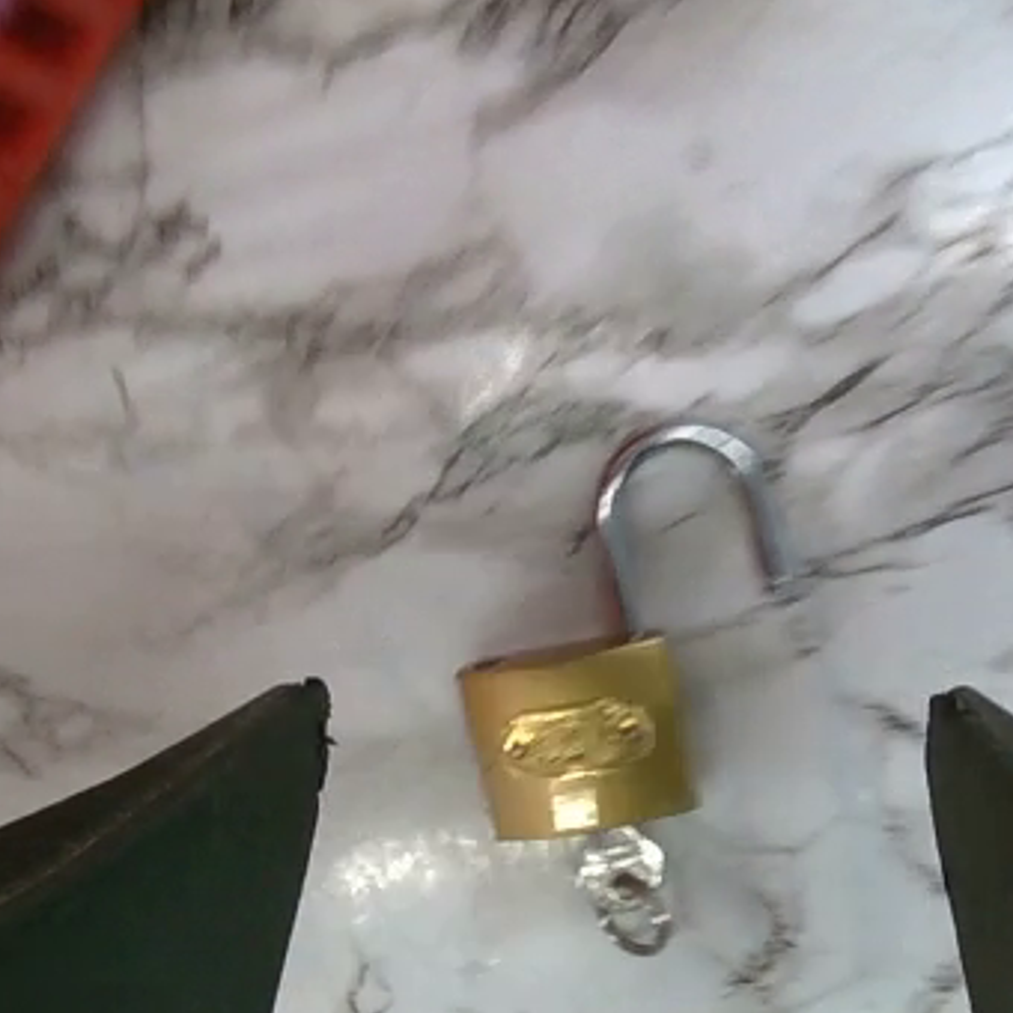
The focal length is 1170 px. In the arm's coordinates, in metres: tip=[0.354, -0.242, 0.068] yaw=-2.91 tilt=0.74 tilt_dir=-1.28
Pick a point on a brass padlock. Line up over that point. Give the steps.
Brass padlock: at (579, 734)
Where the gripper would land: (654, 641)
Gap right in the picture ≈ -0.013 m
Gap up in the picture ≈ -0.015 m
Picture right, in the arm's axes = (cos(yaw), sin(yaw)) = (cos(-2.91), sin(-2.91)) = (-0.973, -0.230)
Picture up, in the arm's axes = (-sin(yaw), cos(yaw)) = (0.230, -0.973)
Move = gap right × picture right + gap up × picture up = -0.013 × (-0.973, -0.230) + (-0.015) × (0.230, -0.973) = (0.009, 0.018) m
Goal = tip + move = (0.354, -0.242) + (0.009, 0.018) = (0.363, -0.224) m
Distance to move = √(0.009² + 0.018²) = 0.02012 m
Lined up already (within 0.02 m)? 0.02012 ≥ 0.02, so no
